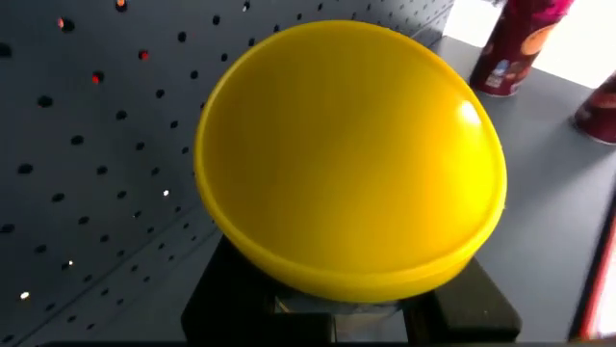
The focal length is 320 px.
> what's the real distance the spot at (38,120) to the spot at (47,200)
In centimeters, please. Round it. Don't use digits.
five centimetres
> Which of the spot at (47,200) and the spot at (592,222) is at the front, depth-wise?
the spot at (47,200)
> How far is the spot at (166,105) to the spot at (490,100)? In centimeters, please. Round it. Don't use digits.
forty-two centimetres
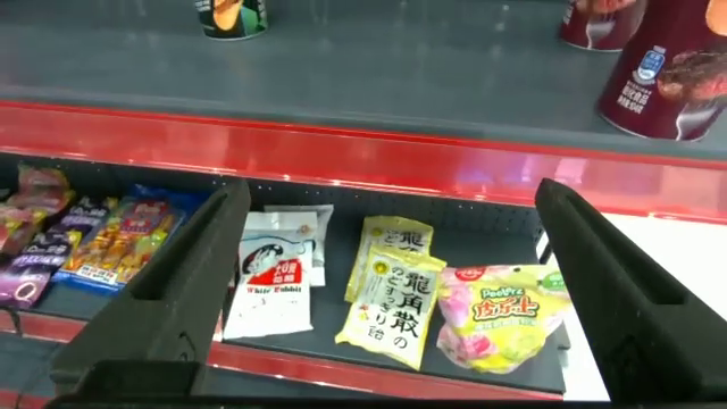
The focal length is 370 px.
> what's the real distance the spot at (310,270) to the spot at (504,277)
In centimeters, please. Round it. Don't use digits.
thirty-two centimetres
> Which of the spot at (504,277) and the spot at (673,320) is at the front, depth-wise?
the spot at (673,320)
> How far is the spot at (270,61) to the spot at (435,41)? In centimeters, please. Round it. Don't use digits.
sixteen centimetres
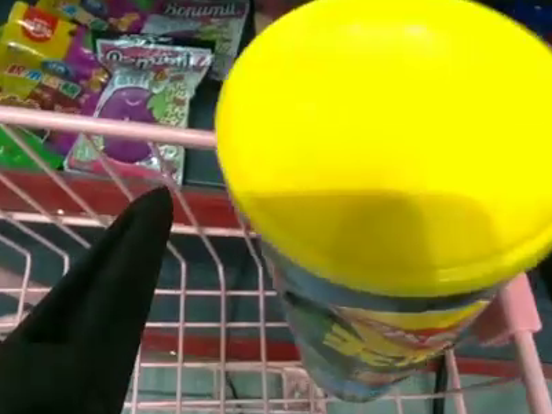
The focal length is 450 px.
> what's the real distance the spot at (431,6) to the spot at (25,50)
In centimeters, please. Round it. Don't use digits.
forty-nine centimetres
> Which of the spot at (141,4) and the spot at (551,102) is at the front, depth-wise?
the spot at (551,102)
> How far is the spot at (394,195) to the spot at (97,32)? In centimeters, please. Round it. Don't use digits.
forty-nine centimetres
